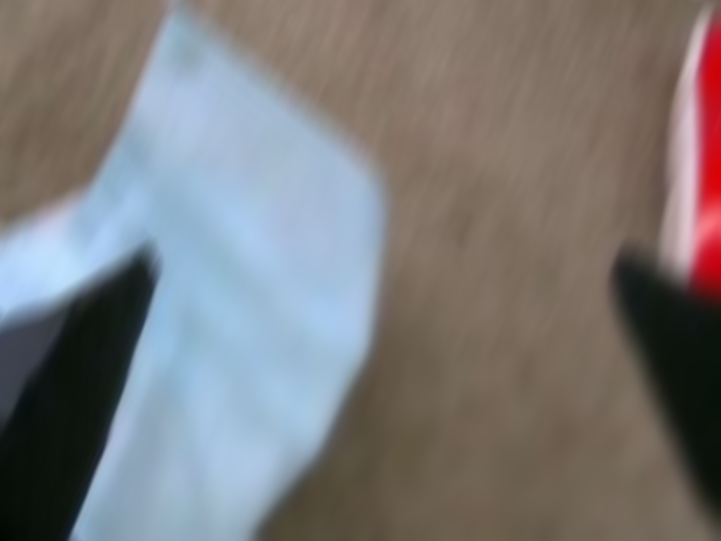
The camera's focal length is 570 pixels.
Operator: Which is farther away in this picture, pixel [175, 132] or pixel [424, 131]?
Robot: pixel [424, 131]
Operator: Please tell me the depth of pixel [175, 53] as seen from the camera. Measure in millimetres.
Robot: 155
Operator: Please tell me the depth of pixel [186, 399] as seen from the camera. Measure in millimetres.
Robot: 143
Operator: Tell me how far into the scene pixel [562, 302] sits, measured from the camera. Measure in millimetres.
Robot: 223
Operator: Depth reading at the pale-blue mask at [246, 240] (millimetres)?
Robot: 158
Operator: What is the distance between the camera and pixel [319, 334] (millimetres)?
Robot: 160
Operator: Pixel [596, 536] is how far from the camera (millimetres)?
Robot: 178
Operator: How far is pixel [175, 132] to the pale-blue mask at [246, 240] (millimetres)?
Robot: 30
